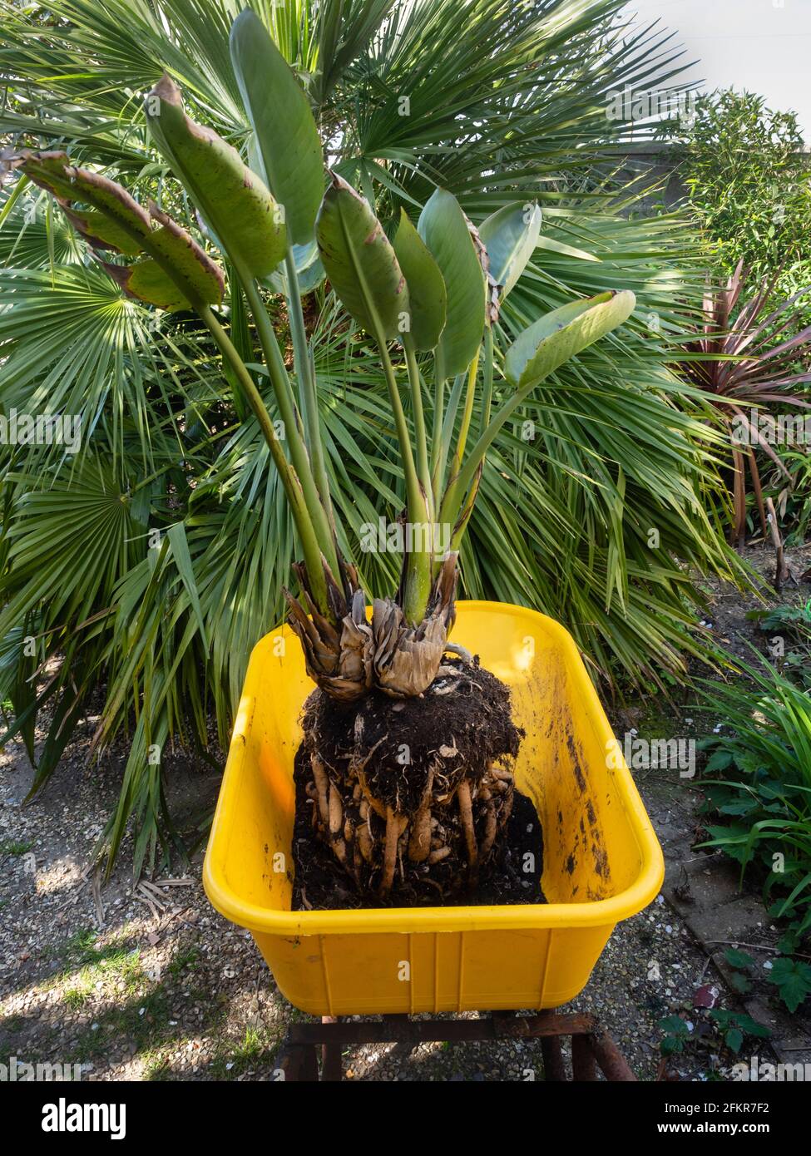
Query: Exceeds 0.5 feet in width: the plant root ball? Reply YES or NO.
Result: YES
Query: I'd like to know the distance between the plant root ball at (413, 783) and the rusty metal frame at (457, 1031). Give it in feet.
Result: Around 1.2 feet.
